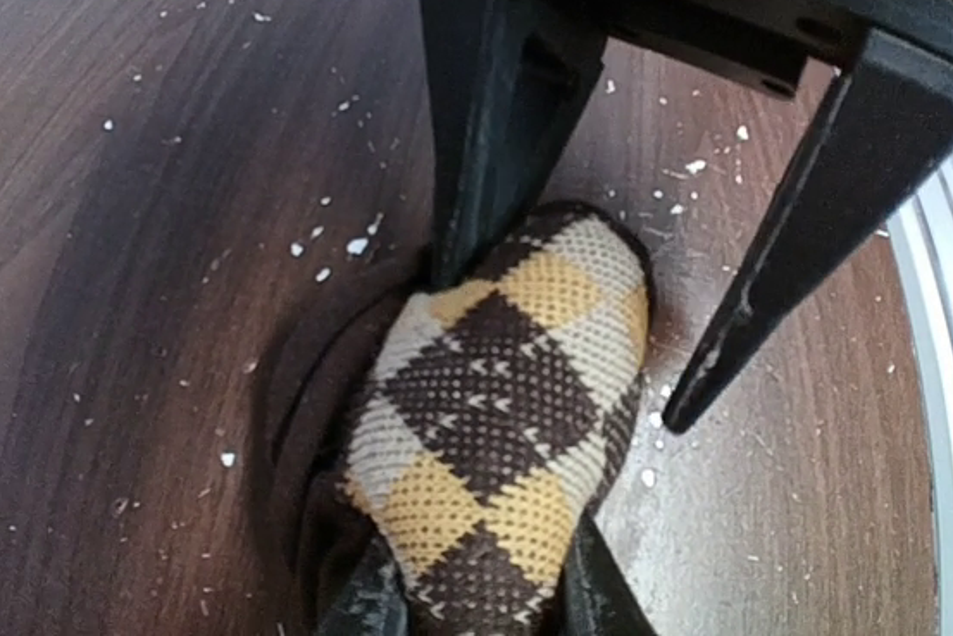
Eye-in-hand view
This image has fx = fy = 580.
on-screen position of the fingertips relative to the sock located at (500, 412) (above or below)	below
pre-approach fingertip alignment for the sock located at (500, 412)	right by 0.002m, up by 0.032m
